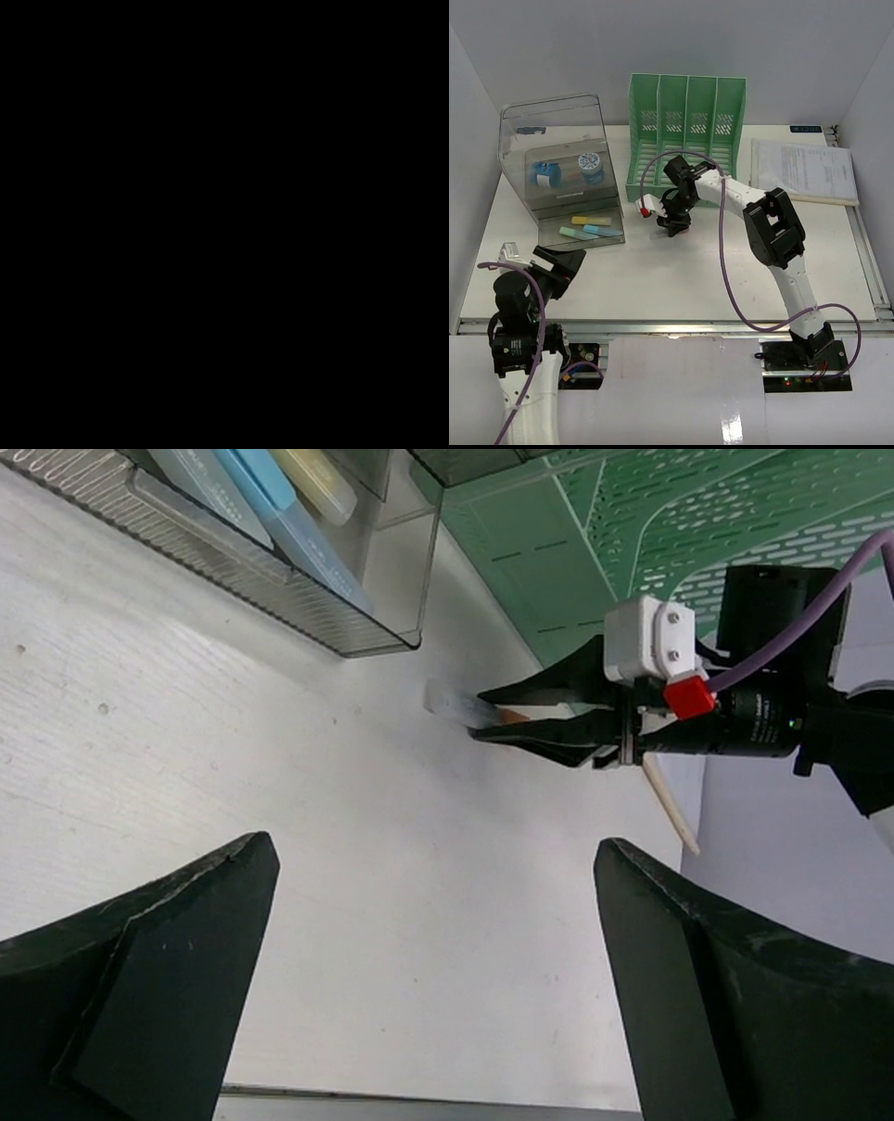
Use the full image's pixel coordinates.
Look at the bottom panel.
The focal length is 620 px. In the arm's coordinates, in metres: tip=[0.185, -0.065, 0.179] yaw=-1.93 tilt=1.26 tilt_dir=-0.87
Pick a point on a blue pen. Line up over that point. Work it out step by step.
Blue pen: pixel (253, 463)
Where the gripper would land: (90, 840)
Offset right in the image ≈ 0.045 m
Offset up in the image ≈ 0.168 m
Image right, in the arm's axes = (cos(yaw), sin(yaw)) = (cos(-1.93), sin(-1.93)) = (-0.352, -0.936)
Image up, in the arm's axes = (-sin(yaw), cos(yaw)) = (0.936, -0.352)
Move = offset right × image right + offset up × image up = 0.045 × (-0.352, -0.936) + 0.168 × (0.936, -0.352) = (0.141, -0.101) m
Goal = tip + move = (0.185, -0.065) + (0.141, -0.101) = (0.326, -0.166) m
Length of the move = √(0.141² + (-0.101)²) = 0.173 m
Already lined up (within 0.02 m)? 0.173 ≥ 0.02, so no
